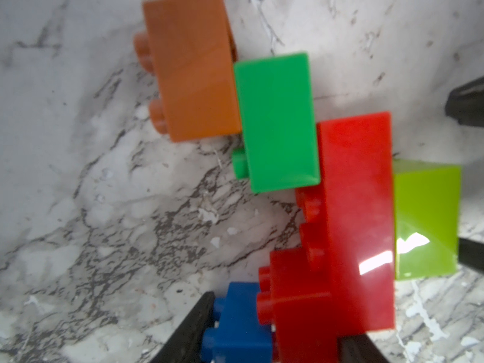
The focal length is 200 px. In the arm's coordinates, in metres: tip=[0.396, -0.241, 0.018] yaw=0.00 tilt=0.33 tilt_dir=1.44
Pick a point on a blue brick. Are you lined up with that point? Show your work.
Blue brick: at (239, 342)
Going straight down, the gripper lands at: (266, 295)
Offset right in the picture ≈ -0.010 m
Offset up in the picture ≈ 0.007 m (measured in the arm's xy plane; from this camera angle, the point appears below the landing spot)
Picture right, in the arm's axes = (cos(yaw), sin(yaw)) = (cos(0.00), sin(0.00)) = (1.000, 0.000)
Picture up, in the arm's axes = (-sin(yaw), cos(yaw)) = (0.000, 1.000)
Move = offset right × picture right + offset up × picture up = -0.010 × (1.000, 0.000) + 0.007 × (0.000, 1.000) = (-0.010, 0.007) m
Target = tip + move = (0.396, -0.241) + (-0.010, 0.007) = (0.386, -0.234) m
Distance to move = √((-0.010)² + 0.007²) = 0.012 m
Lined up (within 0.02 m)? 0.012 < 0.02, so yes
